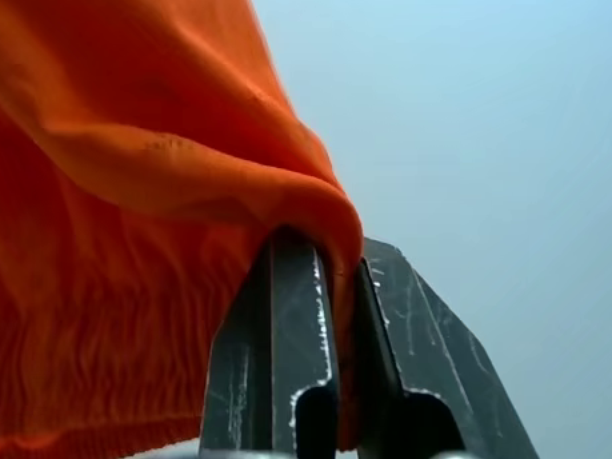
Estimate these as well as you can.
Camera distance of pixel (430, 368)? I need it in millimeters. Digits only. 64
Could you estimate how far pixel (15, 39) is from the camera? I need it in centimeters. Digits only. 8.5
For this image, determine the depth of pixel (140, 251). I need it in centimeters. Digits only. 10.3
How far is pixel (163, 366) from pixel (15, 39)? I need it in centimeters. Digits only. 6.5
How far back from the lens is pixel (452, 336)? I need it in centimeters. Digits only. 7.0
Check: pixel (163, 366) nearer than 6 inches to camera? Yep.
